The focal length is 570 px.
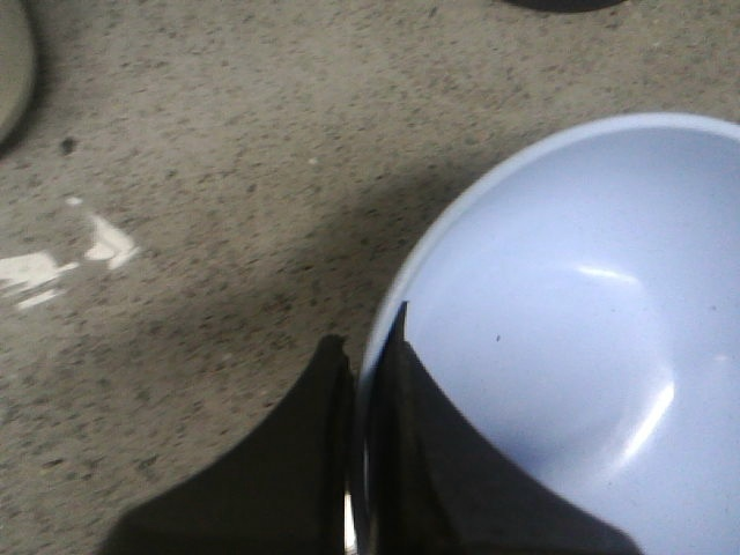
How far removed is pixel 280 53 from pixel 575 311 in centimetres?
17.2

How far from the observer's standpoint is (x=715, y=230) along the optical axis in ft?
0.505

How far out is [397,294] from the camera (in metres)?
0.125

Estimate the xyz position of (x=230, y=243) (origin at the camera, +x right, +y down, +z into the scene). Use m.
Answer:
(-0.058, -0.003, 0.233)

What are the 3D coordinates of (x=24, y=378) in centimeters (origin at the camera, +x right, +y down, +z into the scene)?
(-12.8, 4.7, 21.1)

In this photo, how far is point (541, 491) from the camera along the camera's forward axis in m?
0.067

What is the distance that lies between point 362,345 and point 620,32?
0.198 m

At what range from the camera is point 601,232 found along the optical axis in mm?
157

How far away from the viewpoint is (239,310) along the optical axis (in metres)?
0.227

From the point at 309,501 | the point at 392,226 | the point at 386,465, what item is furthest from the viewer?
the point at 392,226

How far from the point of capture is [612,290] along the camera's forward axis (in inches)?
6.46

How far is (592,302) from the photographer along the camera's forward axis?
16.3cm

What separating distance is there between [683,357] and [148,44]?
238mm

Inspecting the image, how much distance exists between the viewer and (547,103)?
0.874ft

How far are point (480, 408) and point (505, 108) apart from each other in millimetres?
155

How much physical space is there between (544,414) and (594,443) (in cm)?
1.8

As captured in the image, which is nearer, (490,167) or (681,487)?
(681,487)

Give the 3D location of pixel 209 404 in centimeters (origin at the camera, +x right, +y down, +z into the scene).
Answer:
(-6.1, 5.8, 21.7)

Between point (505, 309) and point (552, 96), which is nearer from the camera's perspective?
point (505, 309)

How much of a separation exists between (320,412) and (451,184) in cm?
18.0

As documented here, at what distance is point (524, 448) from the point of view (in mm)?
162

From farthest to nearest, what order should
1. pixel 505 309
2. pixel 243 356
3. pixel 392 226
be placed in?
pixel 392 226 > pixel 243 356 > pixel 505 309
